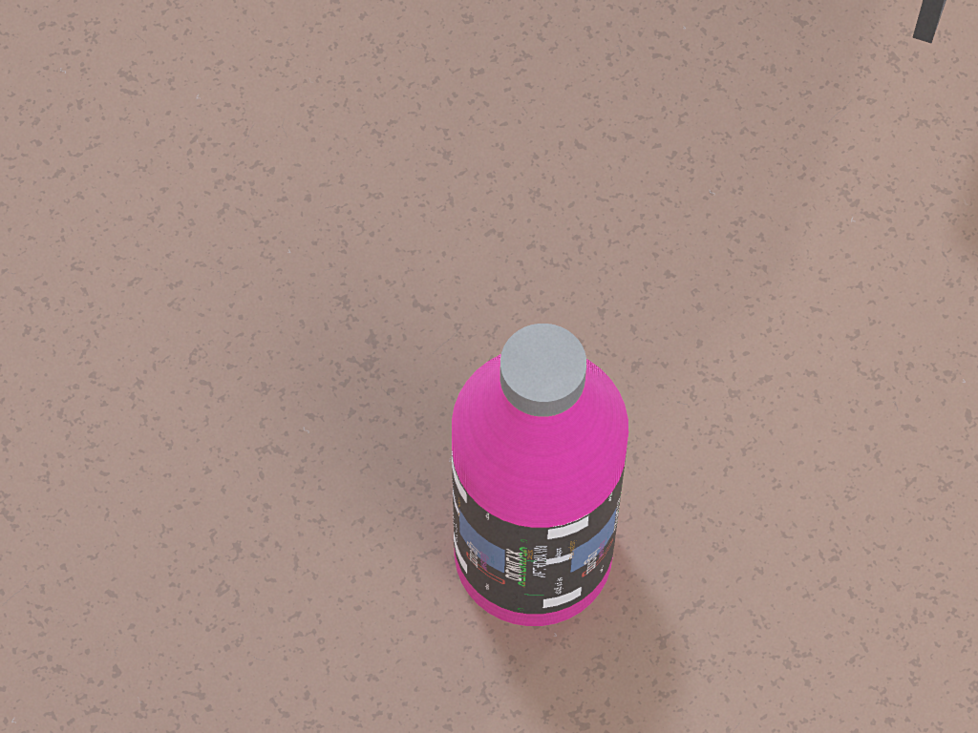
1. What's the distance from my viewpoint to the spot at pixel (443, 444)?
113.0 cm
2. How far apart, point to point, are the spot at pixel (443, 444) and the spot at pixel (639, 604)?
10.7 cm
3. The bottle at (537, 478) or the spot at pixel (915, 391): which one is nearer the camera?
the bottle at (537, 478)
